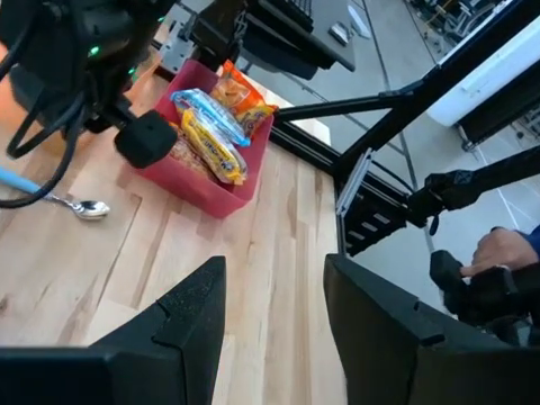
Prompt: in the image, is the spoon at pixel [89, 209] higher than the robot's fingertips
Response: yep

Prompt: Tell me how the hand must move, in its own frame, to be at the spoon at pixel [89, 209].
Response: 20.4 cm to the left, 10.4 cm down, 32.8 cm forward

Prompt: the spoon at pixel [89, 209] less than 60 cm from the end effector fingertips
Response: yep

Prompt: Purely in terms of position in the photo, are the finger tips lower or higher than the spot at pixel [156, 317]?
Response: higher

